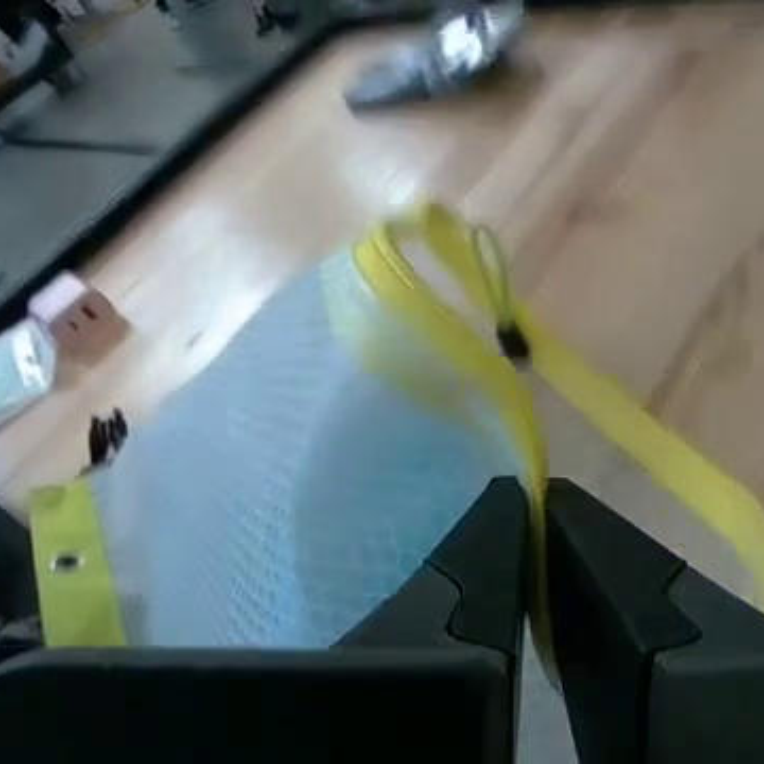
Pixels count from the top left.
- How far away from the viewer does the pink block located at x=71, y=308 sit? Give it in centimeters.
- 46.5 cm
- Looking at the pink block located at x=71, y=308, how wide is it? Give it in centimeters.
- 3.9 cm
